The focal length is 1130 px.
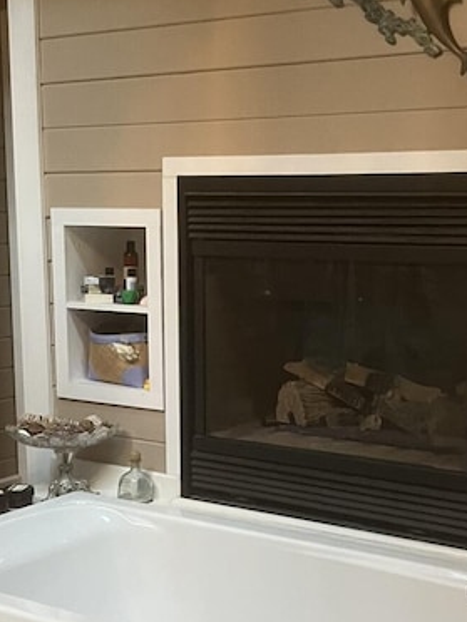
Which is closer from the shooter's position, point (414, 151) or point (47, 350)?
point (414, 151)

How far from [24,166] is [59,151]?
0.13 m

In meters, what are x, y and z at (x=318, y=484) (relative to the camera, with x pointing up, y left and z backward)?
(-0.44, -0.21, -2.82)

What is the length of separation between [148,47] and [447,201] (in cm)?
95

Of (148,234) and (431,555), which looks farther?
(148,234)

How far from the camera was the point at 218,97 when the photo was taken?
2.90 metres

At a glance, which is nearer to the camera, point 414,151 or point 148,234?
point 414,151

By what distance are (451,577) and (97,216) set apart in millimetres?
1410

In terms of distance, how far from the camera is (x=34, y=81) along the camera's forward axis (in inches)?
128

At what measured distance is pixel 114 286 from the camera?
10.7 ft

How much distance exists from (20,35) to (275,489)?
4.77 ft

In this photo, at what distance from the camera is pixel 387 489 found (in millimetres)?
2689

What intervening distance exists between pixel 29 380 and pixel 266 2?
4.23 ft

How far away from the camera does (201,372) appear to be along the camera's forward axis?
3035mm

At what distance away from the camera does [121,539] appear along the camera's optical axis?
9.50ft

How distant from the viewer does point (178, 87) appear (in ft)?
9.73

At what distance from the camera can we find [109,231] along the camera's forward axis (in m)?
3.31

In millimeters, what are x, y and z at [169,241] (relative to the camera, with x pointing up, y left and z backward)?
(182, 168, -3033)

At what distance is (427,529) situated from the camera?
2612 mm

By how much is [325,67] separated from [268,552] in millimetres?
1150

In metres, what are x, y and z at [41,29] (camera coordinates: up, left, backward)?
(0.77, 0.53, -3.22)
